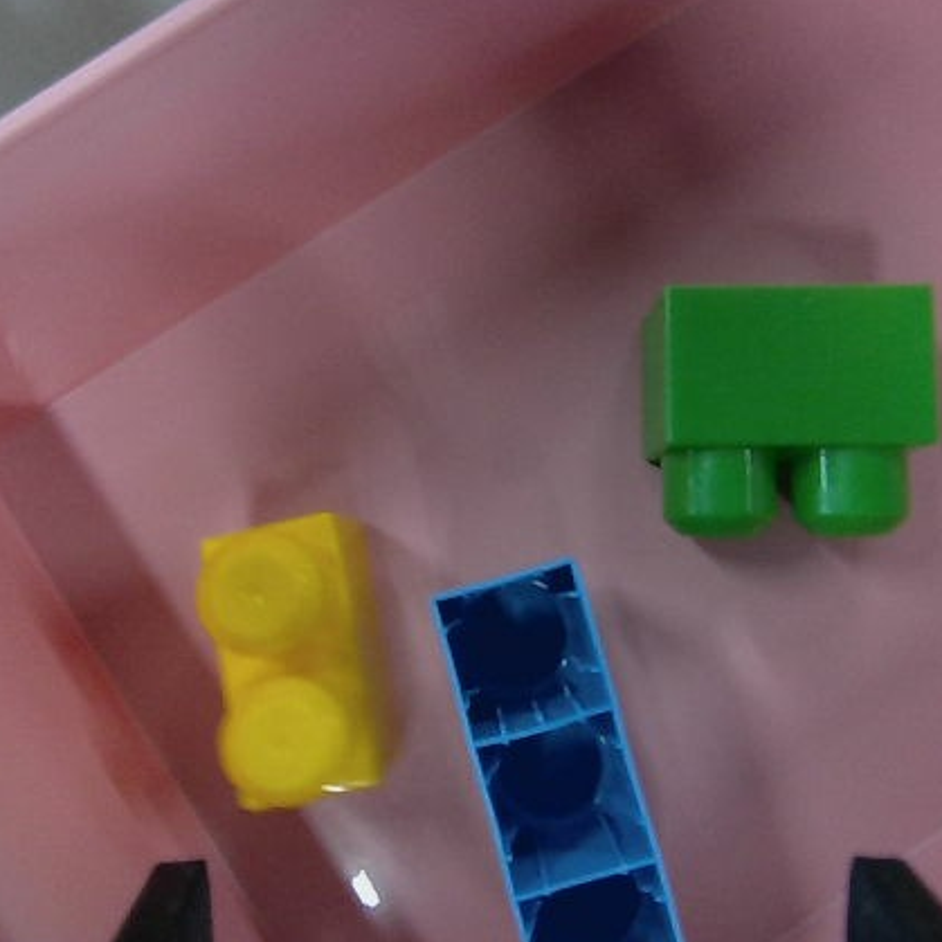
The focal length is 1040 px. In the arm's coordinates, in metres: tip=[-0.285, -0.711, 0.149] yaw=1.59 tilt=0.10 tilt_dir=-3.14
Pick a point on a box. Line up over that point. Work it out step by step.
Box: pixel (329, 250)
Spot straight below the gripper: (499, 707)
Gap right in the image ≈ -0.046 m
Gap up in the image ≈ 0.126 m
Image right, in the arm's axes = (cos(yaw), sin(yaw)) = (cos(1.59), sin(1.59)) = (-0.019, 1.000)
Image up, in the arm's axes = (-sin(yaw), cos(yaw)) = (-1.000, -0.019)
Move = gap right × image right + gap up × image up = -0.046 × (-0.019, 1.000) + 0.126 × (-1.000, -0.019) = (-0.125, -0.048) m
Target = tip + move = (-0.285, -0.711) + (-0.125, -0.048) = (-0.410, -0.759) m
Distance to move = √((-0.125)² + (-0.048)²) = 0.134 m
Lined up to begin with (within 0.02 m)? 0.134 ≥ 0.02, so no
